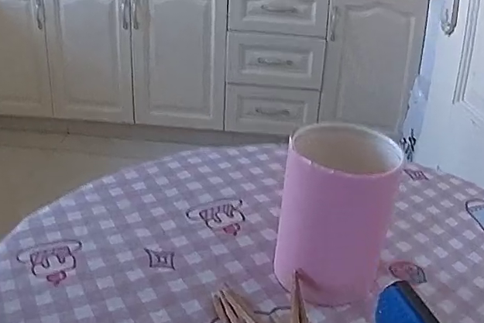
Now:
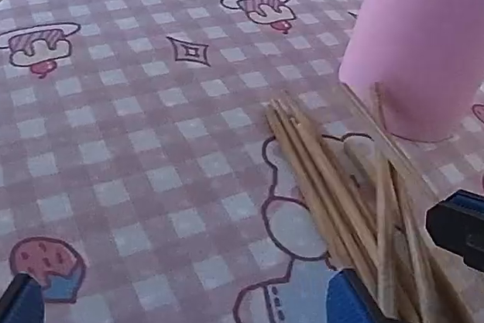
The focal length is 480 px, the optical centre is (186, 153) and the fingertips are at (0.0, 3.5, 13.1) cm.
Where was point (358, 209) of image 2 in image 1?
out of view
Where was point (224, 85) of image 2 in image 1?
[184, 282]
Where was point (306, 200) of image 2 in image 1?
out of view
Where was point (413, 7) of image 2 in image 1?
[306, 219]
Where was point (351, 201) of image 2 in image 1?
out of view
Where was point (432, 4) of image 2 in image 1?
[317, 215]
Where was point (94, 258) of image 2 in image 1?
out of view
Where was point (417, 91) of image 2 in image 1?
[327, 272]
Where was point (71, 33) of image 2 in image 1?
[75, 250]
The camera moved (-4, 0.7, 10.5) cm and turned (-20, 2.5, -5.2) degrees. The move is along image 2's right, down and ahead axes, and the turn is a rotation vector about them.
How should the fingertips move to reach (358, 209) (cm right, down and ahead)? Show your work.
Match in image 1: out of view, so can't triangulate
Depth ≈ 19.4 cm
Right of the camera ≈ 7.3 cm
Down from the camera ≈ 2.4 cm
From the fingertips = (right, down, depth) - fingertips = (7.3, 2.4, 19.4) - (0.0, 3.5, 13.1) = (7.3, -1.1, 6.3) cm
If I closed now, would that point be between the fingertips? no
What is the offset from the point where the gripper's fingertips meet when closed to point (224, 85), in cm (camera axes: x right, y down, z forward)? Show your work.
Match in image 1: (184, 282)
Lens distortion: small
With the camera's turn undone = (184, 282) rotated by (20, -2.5, 5.2) degrees = (159, 110)
Shift in x = 159 - 224 = -65 px
Pixels from centre = 159 - 186 = -27 px
Depth = (focal length × move right - pixels from centre × move ahead) / shift = (480 × (-4) - (-27) × 10.5) / (-65) = (-1920 - (-283.5)) / (-65) = -1636.5 / (-65) = 25.2 cm
Right of the camera = (x - centre x) × depth / focal length = (224 - 186) × 25.2 / 480 = 2.0 cm
Down from the camera = (y - centre y) × depth / focal length = (85 - 153) × 25.2 / 480 = -3.6 cm
From the fingertips = (right, down, depth) - fingertips = (2.0, -3.6, 25.2) - (0.0, 3.5, 13.1) = (2.0, -7.1, 12.1) cm
If I closed now, would that point be between the fingertips? no
